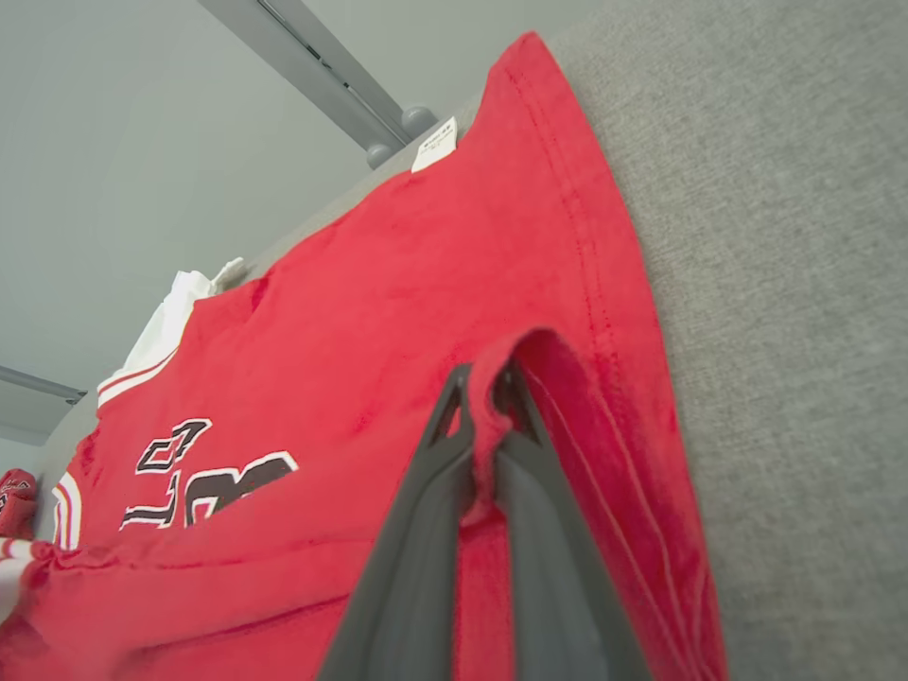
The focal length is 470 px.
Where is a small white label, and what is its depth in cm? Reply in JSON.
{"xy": [439, 145], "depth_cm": 22.8}
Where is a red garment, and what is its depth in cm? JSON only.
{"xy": [477, 268], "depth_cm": 16.6}
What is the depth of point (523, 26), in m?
0.50
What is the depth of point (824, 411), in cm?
9.3
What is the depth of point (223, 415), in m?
0.22
